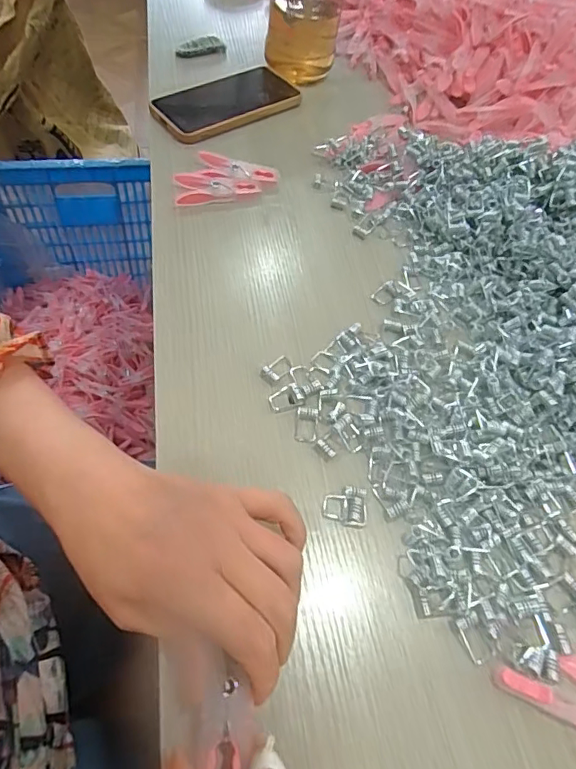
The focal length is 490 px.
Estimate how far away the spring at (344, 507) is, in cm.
29.6
